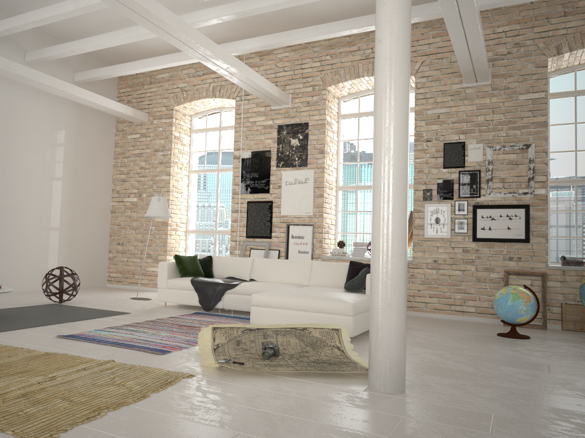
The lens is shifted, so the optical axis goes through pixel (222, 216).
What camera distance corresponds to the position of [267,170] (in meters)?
9.14

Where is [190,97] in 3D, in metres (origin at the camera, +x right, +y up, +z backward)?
(-0.63, 2.38, -10.14)

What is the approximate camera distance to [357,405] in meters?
3.03

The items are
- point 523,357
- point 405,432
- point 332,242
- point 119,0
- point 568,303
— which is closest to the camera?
point 405,432

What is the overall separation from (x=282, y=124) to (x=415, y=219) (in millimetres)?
2835

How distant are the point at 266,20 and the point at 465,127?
3636mm

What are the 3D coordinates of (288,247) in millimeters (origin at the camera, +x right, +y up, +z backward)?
(1154, -546, -8838)

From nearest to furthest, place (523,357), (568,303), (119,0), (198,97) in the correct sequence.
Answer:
(523,357) < (119,0) < (568,303) < (198,97)

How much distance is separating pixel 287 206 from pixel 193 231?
8.32ft

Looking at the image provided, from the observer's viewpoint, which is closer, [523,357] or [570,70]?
[523,357]

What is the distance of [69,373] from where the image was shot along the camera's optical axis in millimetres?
3454

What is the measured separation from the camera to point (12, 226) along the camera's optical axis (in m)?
8.89

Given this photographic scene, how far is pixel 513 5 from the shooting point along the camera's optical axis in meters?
7.36

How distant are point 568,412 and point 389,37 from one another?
261cm

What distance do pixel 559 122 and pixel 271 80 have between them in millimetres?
4575

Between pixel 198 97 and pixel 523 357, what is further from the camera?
pixel 198 97

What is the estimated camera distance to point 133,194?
35.1 ft

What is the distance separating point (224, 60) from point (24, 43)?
13.8 feet

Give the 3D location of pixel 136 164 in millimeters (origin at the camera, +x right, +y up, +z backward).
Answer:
(-1813, 1094, -10731)

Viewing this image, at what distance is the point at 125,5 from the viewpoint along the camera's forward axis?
5.51 metres

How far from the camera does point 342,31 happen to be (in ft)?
24.1

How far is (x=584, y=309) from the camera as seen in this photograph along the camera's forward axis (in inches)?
263

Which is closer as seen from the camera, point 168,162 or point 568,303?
point 568,303
